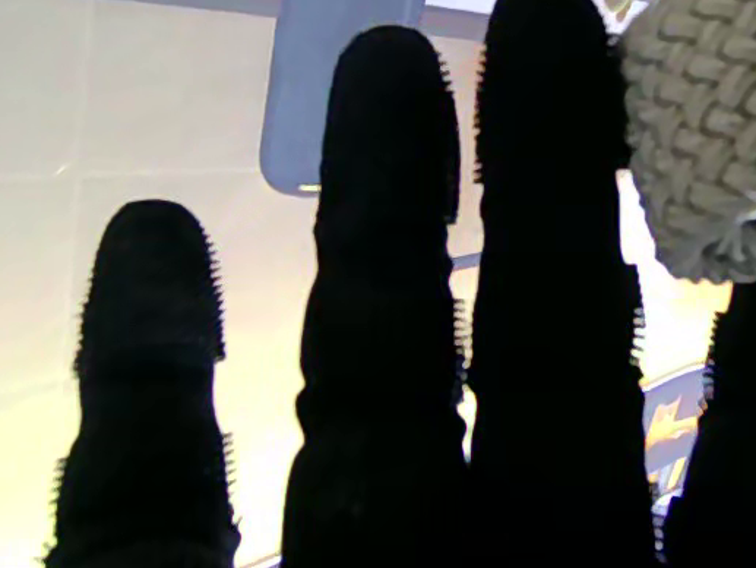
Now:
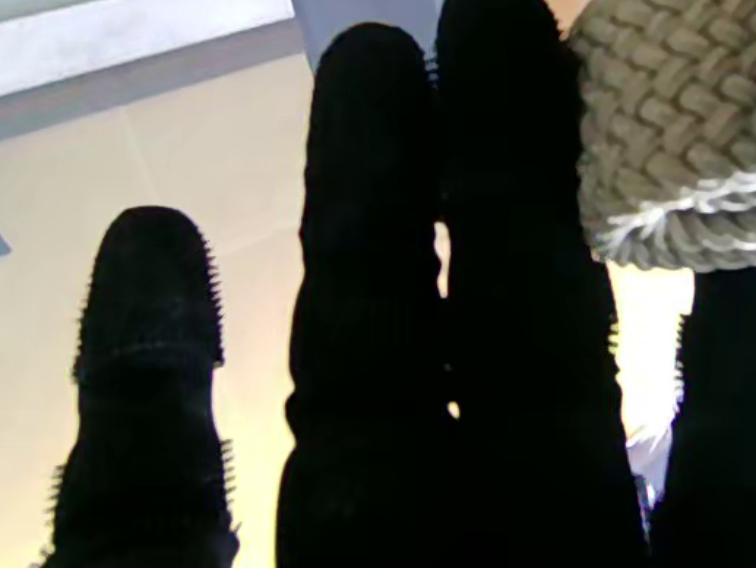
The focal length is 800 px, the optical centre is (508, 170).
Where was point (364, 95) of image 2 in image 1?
moved
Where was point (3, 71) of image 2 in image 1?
out of view
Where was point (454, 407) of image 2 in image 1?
moved
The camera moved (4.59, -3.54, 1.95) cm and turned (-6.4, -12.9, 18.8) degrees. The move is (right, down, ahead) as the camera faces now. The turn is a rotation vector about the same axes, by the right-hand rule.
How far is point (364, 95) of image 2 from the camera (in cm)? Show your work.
In image 1: it moved, so can't triangulate
Depth ≈ 10.4 cm
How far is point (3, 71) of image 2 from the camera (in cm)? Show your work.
In image 1: out of view, so can't triangulate
Depth ≈ 30.7 cm
